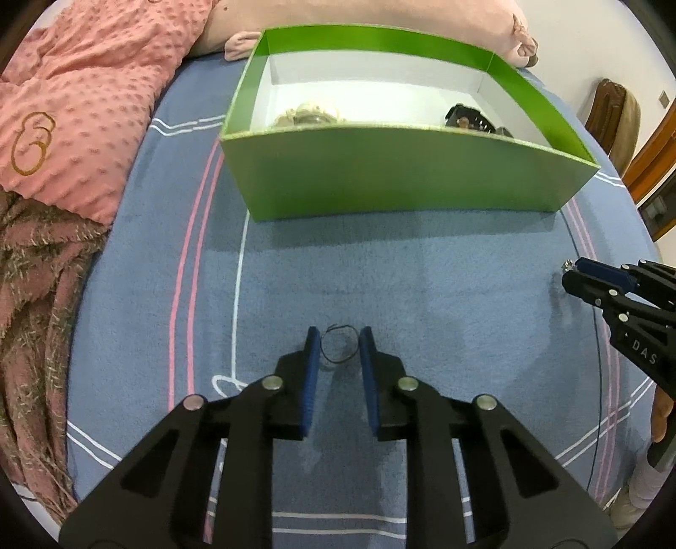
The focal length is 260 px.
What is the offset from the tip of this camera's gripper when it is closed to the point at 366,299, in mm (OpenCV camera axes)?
(17, -17, 16)

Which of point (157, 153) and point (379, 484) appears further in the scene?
point (157, 153)

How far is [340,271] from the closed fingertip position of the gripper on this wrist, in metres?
0.04

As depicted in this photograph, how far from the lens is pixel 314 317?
14.1cm

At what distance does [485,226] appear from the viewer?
17.1 centimetres

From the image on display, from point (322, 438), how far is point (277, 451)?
26mm

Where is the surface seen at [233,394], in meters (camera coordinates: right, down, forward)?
(-0.057, 0.068, 0.122)

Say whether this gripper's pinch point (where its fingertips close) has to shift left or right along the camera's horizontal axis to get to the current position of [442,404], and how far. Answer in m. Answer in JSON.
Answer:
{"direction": "right", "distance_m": 0.032}

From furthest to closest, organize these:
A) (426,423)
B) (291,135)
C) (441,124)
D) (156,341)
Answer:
(441,124) > (156,341) > (291,135) > (426,423)

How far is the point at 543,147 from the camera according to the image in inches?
4.35

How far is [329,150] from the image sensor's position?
114 millimetres

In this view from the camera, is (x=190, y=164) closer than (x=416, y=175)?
No

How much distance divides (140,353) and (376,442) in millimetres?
153

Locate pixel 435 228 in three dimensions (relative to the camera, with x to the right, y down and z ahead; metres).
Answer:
(0.066, -0.028, 0.167)

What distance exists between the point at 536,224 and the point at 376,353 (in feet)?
0.62

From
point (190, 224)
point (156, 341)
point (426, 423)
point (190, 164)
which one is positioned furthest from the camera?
point (190, 164)

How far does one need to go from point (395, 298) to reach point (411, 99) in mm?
220

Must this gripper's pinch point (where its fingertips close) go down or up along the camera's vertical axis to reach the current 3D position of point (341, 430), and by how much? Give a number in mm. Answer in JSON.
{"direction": "down", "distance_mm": 50}

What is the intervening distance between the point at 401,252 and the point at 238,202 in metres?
0.12

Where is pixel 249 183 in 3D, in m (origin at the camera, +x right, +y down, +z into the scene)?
(-0.047, -0.045, 0.127)

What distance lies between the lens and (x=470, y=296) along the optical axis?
0.489 ft

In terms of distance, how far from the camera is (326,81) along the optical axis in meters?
0.24

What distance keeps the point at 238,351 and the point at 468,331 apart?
0.14 m

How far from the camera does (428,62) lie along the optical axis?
218 mm

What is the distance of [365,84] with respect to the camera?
23.7 cm

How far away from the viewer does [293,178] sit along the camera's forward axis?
0.13m

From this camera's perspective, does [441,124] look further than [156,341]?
Yes
